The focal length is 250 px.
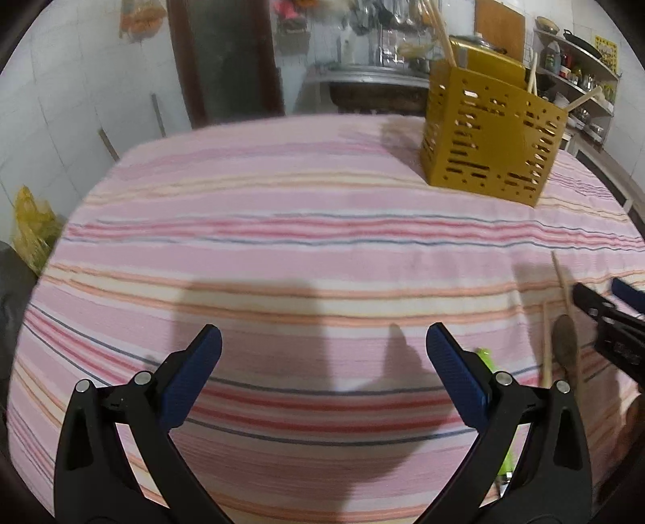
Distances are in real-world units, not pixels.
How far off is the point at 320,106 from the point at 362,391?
3.443ft

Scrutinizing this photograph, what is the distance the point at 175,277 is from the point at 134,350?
66 mm

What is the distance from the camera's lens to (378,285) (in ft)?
0.527

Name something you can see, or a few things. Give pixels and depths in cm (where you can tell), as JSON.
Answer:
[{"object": "green utensil", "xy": [484, 357]}, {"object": "chopstick", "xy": [547, 347]}, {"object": "dark door", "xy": [226, 57], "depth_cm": 105.2}, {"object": "wooden spoon", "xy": [566, 347]}, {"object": "sink counter", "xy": [371, 81], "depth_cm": 75.3}, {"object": "pink striped tablecloth", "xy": [282, 242], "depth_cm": 18.8}]

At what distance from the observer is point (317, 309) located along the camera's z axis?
0.152 metres

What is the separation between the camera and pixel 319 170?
253 mm

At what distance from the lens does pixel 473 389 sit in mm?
63

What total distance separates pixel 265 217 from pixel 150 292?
0.115 metres

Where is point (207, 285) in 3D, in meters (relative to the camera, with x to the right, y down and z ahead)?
(-0.083, 0.021, 0.164)

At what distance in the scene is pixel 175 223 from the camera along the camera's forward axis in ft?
0.688

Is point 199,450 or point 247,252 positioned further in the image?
point 247,252

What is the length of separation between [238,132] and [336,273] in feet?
1.020

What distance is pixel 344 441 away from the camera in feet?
0.328

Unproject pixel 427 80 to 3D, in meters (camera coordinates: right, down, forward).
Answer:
(0.433, -0.727, 0.772)

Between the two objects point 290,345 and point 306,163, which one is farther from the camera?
point 306,163

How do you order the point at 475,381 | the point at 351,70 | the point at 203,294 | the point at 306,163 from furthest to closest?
1. the point at 351,70
2. the point at 306,163
3. the point at 203,294
4. the point at 475,381

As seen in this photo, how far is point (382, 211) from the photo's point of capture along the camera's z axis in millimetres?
207

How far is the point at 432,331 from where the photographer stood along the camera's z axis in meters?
0.105
